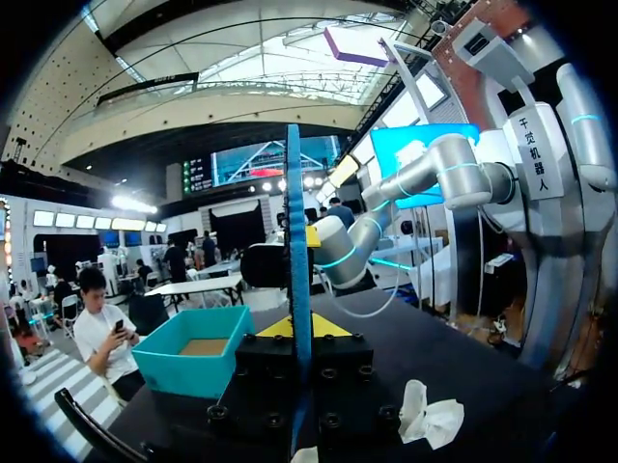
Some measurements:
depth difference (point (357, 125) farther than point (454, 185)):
5.47 meters
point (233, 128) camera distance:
5.21 meters
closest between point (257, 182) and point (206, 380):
Point (206, 380)
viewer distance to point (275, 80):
4.12 meters
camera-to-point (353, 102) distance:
4.84 meters
